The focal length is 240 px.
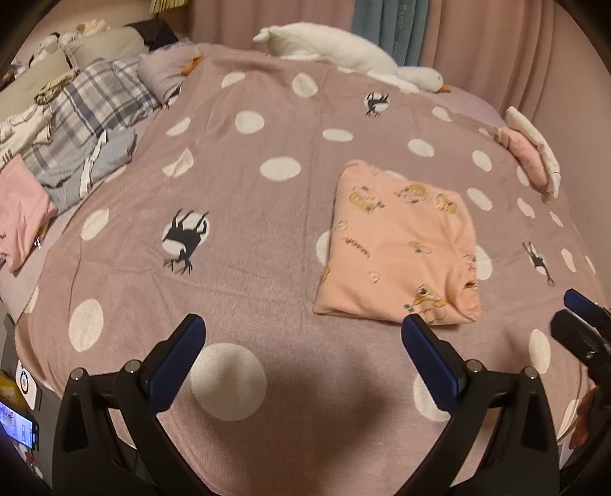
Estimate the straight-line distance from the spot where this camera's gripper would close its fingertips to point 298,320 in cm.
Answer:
9.1

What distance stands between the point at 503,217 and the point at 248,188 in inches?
19.43

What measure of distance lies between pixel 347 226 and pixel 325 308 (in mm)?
89

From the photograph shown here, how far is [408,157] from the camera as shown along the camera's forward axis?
44.9 centimetres

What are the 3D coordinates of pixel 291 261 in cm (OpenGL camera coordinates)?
(-1.6, -1.2, -26.0)

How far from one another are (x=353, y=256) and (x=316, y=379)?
0.12 metres

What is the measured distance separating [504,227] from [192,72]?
85.0cm

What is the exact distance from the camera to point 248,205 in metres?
0.32

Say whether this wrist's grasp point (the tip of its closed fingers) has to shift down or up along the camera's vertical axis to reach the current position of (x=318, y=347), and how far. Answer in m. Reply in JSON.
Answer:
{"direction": "down", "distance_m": 0.053}

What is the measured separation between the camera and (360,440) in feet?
0.48

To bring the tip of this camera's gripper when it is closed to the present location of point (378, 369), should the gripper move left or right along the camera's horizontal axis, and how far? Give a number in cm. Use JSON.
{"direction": "right", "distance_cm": 6.6}

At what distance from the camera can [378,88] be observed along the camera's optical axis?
0.53 meters

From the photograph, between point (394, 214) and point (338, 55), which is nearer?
point (394, 214)

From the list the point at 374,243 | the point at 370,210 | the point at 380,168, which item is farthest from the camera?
the point at 380,168

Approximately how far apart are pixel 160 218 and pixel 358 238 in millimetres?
270

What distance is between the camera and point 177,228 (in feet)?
0.92

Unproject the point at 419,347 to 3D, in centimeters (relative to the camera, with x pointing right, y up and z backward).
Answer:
(5.0, -4.3, -8.9)

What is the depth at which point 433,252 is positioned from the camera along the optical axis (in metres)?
0.23

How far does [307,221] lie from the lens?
0.30 metres

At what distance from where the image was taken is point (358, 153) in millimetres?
433

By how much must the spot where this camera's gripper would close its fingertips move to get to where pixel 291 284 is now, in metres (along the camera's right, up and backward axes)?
(-0.016, 0.000, -0.111)

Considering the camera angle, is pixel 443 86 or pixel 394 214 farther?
pixel 443 86

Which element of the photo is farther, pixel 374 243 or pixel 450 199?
pixel 450 199

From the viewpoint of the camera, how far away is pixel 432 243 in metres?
0.25

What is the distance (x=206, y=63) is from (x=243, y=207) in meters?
0.52

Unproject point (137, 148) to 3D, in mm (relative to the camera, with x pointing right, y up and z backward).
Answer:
(-419, 251, -428)

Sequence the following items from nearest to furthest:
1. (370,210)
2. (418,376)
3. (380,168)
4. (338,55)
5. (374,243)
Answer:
(418,376) → (374,243) → (370,210) → (380,168) → (338,55)
